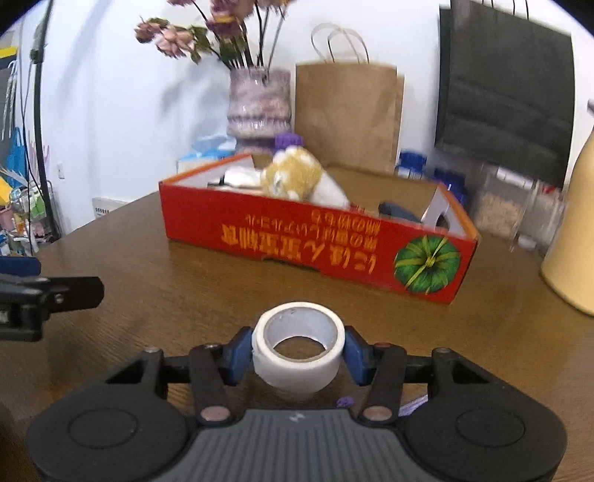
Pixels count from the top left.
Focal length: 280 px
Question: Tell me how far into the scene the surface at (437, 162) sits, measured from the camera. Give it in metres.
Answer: 0.488 m, roughly.

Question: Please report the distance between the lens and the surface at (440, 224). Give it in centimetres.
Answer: Roughly 31.2 cm.

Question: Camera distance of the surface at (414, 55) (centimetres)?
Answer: The surface at (414, 55) sits about 39.3 cm away.

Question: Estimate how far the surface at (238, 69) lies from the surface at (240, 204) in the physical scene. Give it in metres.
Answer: Just about 0.362 m.

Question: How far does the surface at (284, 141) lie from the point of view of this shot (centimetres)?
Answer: 46.5 cm.

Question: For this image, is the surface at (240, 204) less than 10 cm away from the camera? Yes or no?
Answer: No

